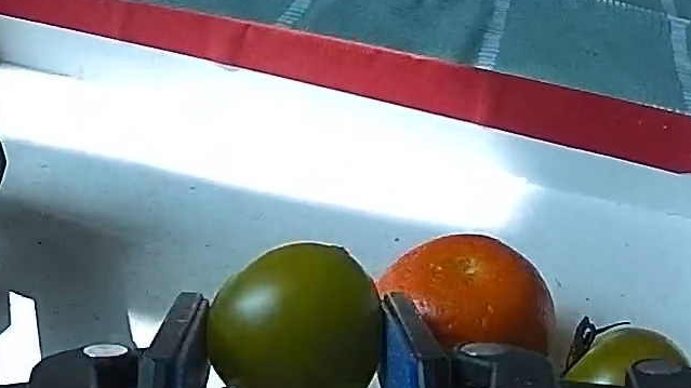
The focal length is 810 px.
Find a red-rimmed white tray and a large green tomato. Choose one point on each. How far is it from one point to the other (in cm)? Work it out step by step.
Red-rimmed white tray: pixel (171, 143), depth ~ 26.8 cm
Large green tomato: pixel (297, 323), depth ~ 12.7 cm
Gap in the image plane ~ 4.8 cm
Depth gap = 26.8 - 12.7 = 14.1 cm
Total distance = sqrt(gap in the image plane**2 + depth gap**2) = sqrt(4.8**2 + 14.1**2) = 14.9 cm
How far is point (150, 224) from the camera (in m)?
0.236
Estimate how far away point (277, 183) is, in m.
0.254
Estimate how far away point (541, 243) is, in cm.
23.6
